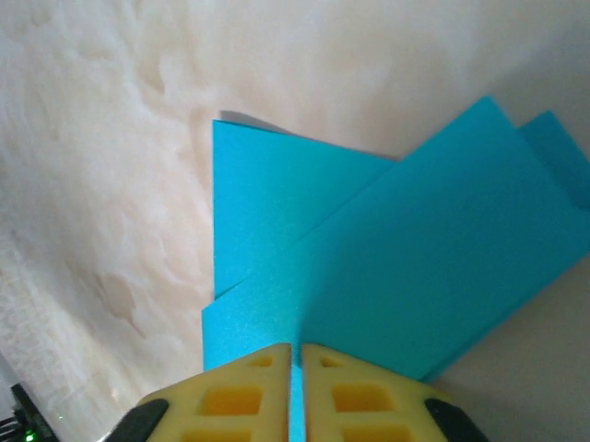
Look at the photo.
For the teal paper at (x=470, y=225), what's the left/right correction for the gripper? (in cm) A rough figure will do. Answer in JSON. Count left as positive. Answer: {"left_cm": -3}
